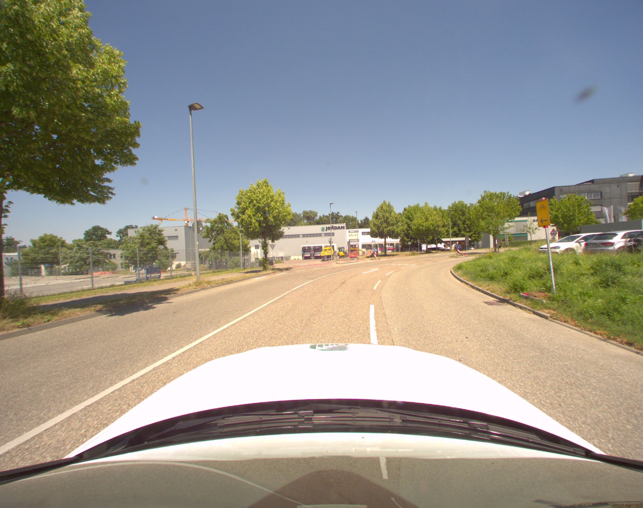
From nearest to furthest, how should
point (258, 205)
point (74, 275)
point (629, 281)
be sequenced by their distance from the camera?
1. point (629, 281)
2. point (74, 275)
3. point (258, 205)

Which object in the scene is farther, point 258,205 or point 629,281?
point 258,205

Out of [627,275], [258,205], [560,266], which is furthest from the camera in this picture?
[258,205]

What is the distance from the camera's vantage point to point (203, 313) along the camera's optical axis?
20.7 ft

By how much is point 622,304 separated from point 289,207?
775 inches

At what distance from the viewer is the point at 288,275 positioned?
16565mm

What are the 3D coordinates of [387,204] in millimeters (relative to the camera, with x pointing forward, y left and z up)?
(45745, -11611, 9079)

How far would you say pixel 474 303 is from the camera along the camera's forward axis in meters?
6.74

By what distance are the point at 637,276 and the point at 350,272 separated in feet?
43.5

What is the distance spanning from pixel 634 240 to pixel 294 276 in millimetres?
16590

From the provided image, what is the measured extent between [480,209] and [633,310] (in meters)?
39.2

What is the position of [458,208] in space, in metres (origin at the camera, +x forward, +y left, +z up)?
(54.20, -29.77, 9.77)

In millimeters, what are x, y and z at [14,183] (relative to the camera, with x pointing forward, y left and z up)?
(5766, 7459, 1634)

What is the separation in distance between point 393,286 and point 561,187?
92.0 m

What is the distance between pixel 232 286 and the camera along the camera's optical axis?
11344 mm

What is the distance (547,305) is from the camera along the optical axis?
5440 mm

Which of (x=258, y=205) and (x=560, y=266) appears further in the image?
(x=258, y=205)

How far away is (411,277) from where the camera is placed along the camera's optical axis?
13.3m

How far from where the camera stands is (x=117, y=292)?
1089 centimetres

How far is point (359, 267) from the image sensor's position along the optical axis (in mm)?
22479

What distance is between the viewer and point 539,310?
551 centimetres

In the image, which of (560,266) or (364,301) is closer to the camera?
(364,301)

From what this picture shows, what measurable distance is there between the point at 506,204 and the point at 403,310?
3933cm
